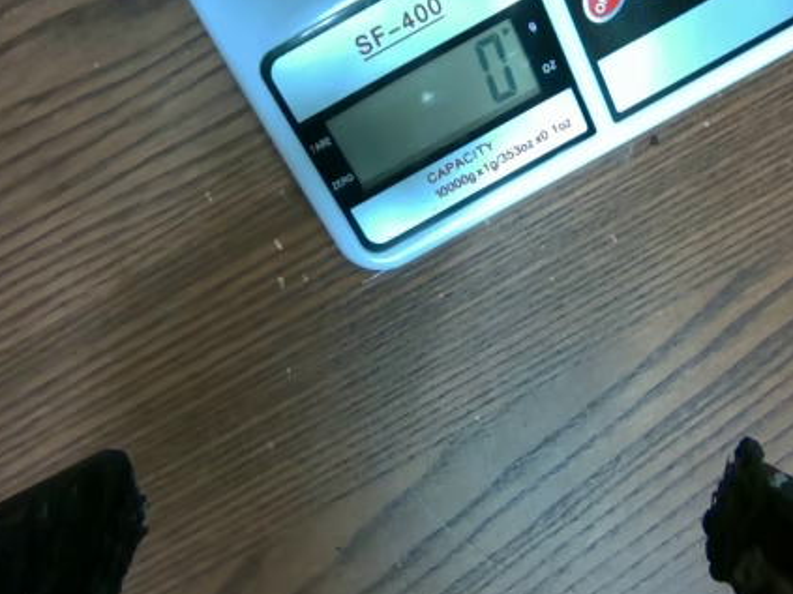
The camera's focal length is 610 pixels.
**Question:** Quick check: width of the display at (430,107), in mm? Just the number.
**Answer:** 20

